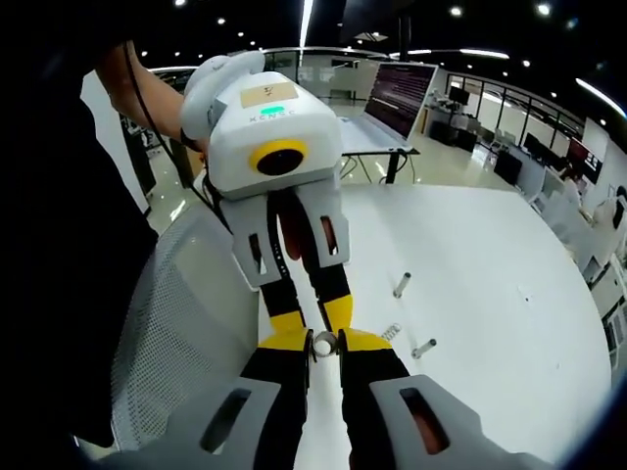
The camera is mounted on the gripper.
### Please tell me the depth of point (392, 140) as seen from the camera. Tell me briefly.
Somewhere near 19.5 in.

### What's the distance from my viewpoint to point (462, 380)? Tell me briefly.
The camera is 8.3 in from point (462, 380).

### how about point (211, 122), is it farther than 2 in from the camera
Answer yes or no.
yes

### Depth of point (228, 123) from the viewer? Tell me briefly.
Around 2.7 in.

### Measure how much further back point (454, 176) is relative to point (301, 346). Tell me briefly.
Around 95.2 in, I think.

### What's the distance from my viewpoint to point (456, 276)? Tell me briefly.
It's about 14.2 in away.

